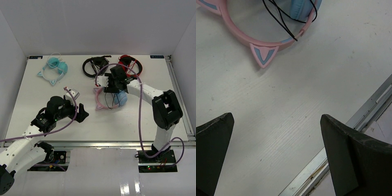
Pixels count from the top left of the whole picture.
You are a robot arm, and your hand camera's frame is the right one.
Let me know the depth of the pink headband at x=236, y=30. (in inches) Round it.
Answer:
11 inches
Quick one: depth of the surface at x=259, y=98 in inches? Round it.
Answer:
12 inches
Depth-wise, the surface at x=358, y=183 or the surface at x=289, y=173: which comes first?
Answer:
the surface at x=358, y=183
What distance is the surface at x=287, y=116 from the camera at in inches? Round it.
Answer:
12 inches
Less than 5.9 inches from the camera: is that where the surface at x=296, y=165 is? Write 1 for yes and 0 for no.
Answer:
0
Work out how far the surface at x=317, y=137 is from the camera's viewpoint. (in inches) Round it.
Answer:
13 inches
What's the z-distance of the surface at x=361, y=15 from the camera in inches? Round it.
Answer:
17 inches
